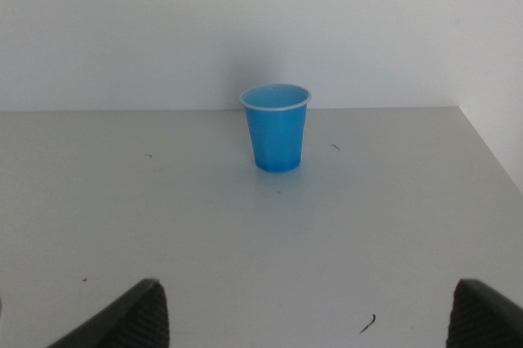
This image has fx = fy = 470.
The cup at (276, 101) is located 39.3 cm from the end effector's fingertips.
